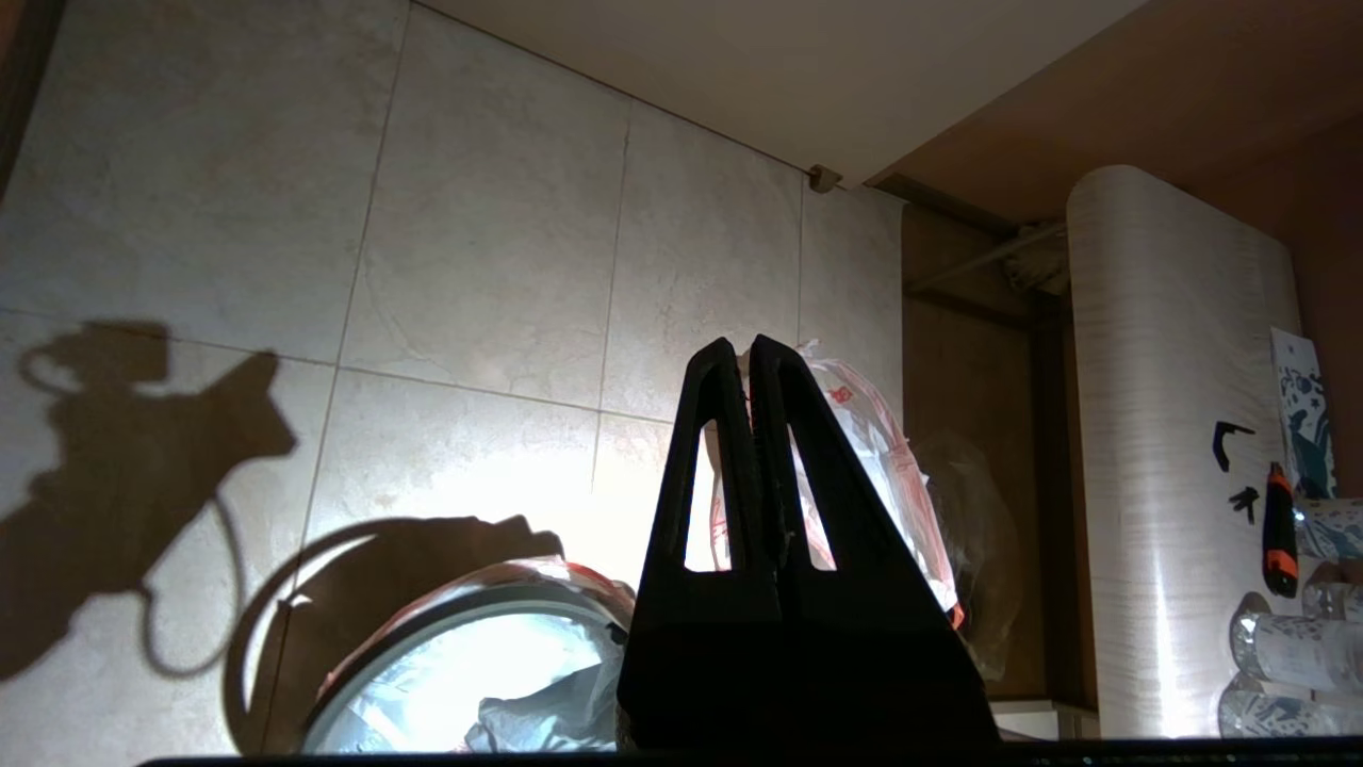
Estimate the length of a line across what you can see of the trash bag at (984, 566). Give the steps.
Actual size: about 35.6 cm
Endpoints: (953, 433), (1006, 659)
Size in pixels = sqrt((1006 - 953)^2 + (659 - 433)^2) = 232 px
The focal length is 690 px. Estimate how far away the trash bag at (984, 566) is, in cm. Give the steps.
Distance = focal length * actual size / size in pixels = 690 * 35.6 / 232 = 105.9 cm
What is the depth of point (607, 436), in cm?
89.5
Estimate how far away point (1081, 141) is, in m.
1.05
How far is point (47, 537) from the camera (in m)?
0.62
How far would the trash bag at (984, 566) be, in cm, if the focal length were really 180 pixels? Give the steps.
Distance = focal length * actual size / size in pixels = 180 * 35.6 / 232 = 27.6 cm
